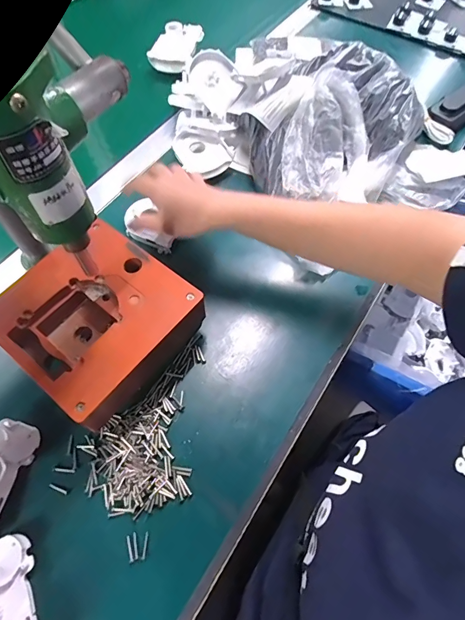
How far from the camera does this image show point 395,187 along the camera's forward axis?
479 mm

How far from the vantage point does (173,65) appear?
58.7 centimetres

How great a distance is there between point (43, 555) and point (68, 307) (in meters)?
0.210

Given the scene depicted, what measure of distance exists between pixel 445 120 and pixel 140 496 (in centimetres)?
61.3

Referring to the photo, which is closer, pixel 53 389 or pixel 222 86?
pixel 53 389

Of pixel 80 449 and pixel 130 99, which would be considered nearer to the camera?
pixel 80 449

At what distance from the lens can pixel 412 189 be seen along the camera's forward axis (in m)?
0.480

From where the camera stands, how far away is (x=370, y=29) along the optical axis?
0.673m

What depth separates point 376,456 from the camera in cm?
26.2

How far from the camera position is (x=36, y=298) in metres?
0.337

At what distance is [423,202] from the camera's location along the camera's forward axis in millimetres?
474

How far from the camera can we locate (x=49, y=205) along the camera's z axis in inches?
8.62

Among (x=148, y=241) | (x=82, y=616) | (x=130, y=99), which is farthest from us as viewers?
(x=130, y=99)

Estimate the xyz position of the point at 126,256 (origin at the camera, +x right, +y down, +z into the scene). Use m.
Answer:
(-0.104, -0.053, 0.361)

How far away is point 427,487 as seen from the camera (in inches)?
8.12

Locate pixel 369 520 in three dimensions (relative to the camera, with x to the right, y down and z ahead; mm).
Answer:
(81, 125, 223)

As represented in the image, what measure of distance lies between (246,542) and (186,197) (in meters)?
0.388

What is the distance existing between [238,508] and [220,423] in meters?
0.074

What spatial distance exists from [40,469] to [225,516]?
0.564 feet

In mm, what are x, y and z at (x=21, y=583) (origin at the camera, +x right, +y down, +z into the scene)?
(-167, 215, 290)

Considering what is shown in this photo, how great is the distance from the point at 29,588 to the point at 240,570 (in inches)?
9.01

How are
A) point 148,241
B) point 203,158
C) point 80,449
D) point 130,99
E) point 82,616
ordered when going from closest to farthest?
point 82,616, point 80,449, point 148,241, point 203,158, point 130,99

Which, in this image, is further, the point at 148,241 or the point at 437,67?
the point at 437,67
